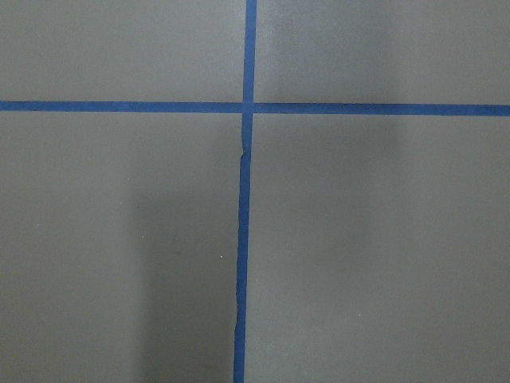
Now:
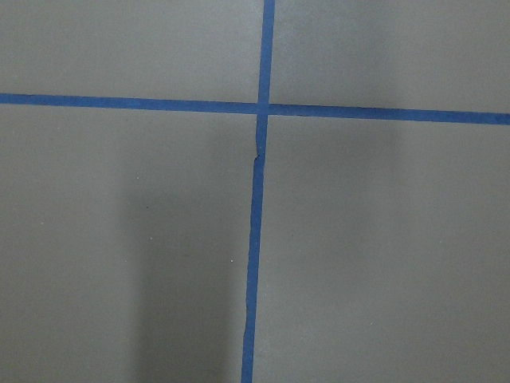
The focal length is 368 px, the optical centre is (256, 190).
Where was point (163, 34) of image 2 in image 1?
[150, 39]
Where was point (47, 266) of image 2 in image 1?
[43, 267]
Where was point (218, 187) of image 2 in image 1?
[207, 185]
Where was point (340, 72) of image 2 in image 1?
[322, 69]
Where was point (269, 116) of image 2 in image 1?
[254, 115]
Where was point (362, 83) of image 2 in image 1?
[344, 80]
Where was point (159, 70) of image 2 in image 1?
[147, 74]
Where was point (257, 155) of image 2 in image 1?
[243, 153]
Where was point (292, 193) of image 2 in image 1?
[279, 189]
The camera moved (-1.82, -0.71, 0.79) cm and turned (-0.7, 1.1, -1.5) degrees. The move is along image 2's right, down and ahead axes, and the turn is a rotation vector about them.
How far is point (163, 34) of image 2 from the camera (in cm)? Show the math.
Match in image 1: (150, 39)
Lens distortion: small
Without the rotation = (150, 39) rotated by (0.7, -1.1, 1.5) degrees = (146, 30)
Disparity in x = 146 - 163 = -17 px
Pixels from centre = 146 - 256 = -110 px
Depth = (focal length · move right - pixels from centre · move ahead) / disparity = (368 · (-1.82) - (-110) · 0.79) / (-17) = (-669.76 - (-86.9)) / (-17) = -582.86 / (-17) = 34.3 cm
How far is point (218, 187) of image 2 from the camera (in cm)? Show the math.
Match in image 1: (207, 185)
Lens distortion: small
Without the rotation = (207, 185) rotated by (0.7, -1.1, 1.5) degrees = (200, 179)
Disparity in x = 200 - 218 = -18 px
Pixels from centre = 200 - 256 = -56 px
Depth = (focal length · move right - pixels from centre · move ahead) / disparity = (368 · (-1.82) - (-56) · 0.79) / (-18) = (-669.76 - (-44.24)) / (-18) = -625.52 / (-18) = 34.8 cm
